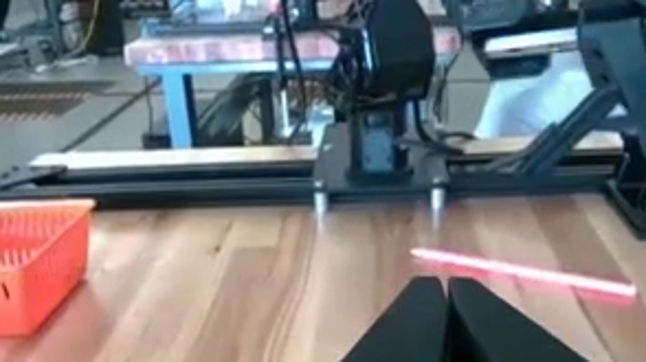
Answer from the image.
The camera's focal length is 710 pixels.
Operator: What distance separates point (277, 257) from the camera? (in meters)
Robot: 0.58 m
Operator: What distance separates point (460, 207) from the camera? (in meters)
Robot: 0.65 m
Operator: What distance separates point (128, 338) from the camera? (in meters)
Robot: 0.48 m
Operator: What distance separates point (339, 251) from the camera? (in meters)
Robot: 0.58 m
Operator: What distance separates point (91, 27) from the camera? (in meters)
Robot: 5.12 m
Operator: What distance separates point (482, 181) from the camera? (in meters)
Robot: 0.66 m
